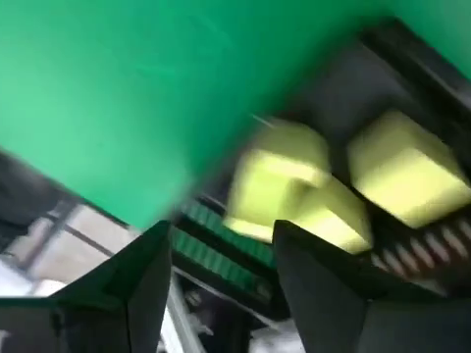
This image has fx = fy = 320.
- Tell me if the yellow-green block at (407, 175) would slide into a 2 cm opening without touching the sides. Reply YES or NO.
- NO
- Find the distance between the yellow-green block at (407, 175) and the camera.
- 13.8 cm
